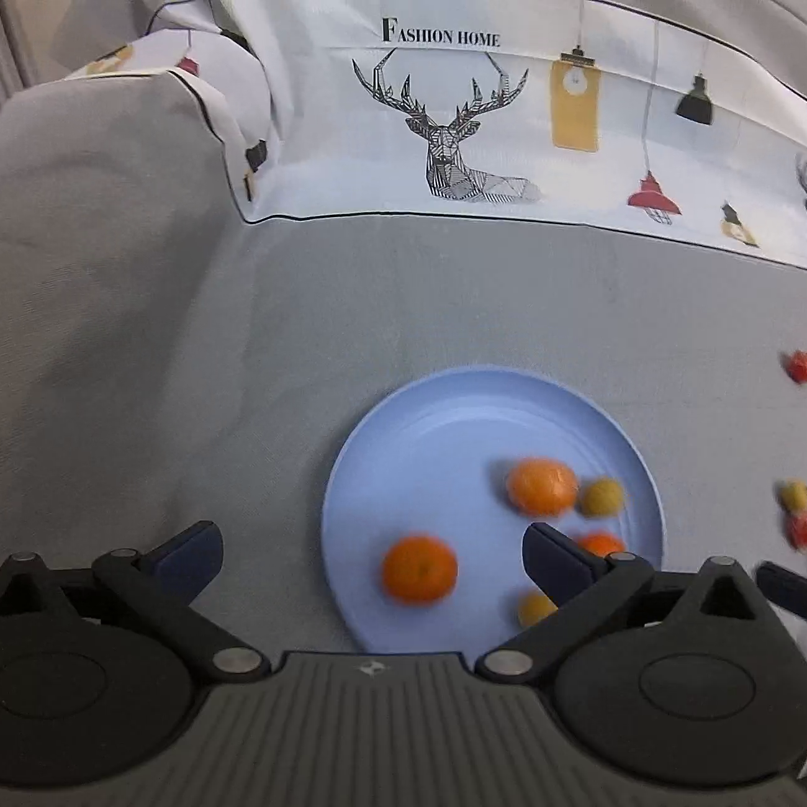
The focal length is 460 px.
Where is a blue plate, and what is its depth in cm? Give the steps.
Location: (421, 423)
Endpoints: (412, 382), (522, 595)
Size in pixels = √((522 − 412)² + (595 − 382)²) = 240 px
Physical size ≈ 13.8 cm
Distance from the camera = focal length × physical size / size in pixels = 460 × 13.8 / 240 = 26.4 cm
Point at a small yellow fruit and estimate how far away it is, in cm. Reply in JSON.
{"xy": [602, 497], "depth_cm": 24.8}
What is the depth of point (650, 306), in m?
0.355
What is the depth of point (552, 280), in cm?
36.7
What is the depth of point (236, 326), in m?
0.330
